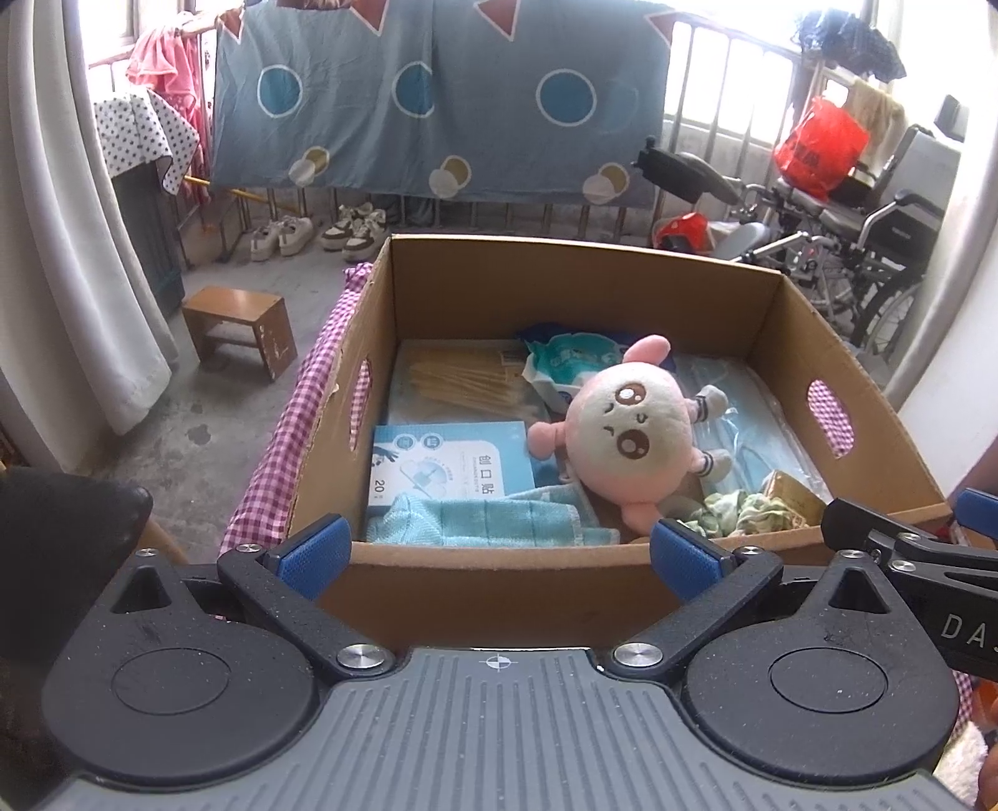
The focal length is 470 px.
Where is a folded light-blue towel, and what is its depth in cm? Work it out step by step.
Position in the image: (481, 521)
Endpoints: (367, 525), (580, 515)
Span in the image = sqrt((580 - 367)^2 + (525 - 515)^2) = 213 px
True span: about 12.8 cm
Depth = focal length * true span / span in the image = 470 * 12.8 / 213 = 28.2 cm
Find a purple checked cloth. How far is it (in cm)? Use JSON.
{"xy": [294, 425], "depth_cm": 31.6}
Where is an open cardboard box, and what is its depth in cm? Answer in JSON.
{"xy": [562, 275], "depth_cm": 37.5}
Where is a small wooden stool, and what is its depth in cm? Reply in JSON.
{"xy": [237, 304], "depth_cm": 99.8}
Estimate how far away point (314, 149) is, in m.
1.452
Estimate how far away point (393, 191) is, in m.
1.580
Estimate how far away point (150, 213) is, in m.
0.988
